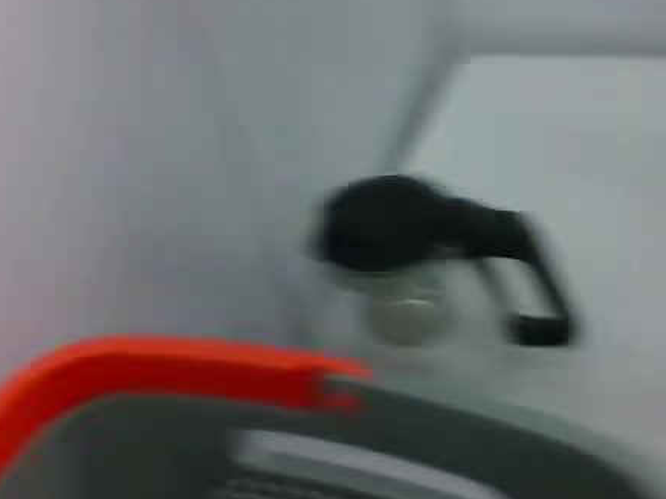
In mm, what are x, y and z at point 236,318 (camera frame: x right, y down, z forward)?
(-55, 39, 530)

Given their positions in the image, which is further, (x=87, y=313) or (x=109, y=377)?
(x=87, y=313)

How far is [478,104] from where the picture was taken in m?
0.784

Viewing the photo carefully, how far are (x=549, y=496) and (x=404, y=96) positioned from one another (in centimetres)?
47.8

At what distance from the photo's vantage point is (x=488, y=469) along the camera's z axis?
1.040 feet

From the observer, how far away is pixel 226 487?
0.396 m

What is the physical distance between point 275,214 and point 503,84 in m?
0.323

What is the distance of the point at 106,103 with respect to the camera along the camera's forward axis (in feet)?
1.345

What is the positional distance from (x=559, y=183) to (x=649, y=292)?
0.127 m

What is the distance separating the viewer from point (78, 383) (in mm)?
362

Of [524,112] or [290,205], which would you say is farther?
[524,112]

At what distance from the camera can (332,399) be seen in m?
0.334

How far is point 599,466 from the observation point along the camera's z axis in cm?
28.4

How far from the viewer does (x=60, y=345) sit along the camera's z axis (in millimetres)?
398

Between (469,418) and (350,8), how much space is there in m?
0.403

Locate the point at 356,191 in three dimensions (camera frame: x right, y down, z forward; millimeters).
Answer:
(13, -32, 512)

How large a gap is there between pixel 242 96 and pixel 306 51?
8.5cm

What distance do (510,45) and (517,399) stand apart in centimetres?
41.5

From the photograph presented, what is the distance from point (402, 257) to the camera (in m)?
0.481

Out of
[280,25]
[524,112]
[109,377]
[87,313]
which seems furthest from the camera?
[524,112]

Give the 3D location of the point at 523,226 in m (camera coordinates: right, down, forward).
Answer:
(0.101, -0.012, 0.498)

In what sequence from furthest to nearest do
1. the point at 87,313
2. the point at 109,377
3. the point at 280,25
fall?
the point at 280,25, the point at 87,313, the point at 109,377

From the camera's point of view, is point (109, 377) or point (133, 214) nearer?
point (109, 377)
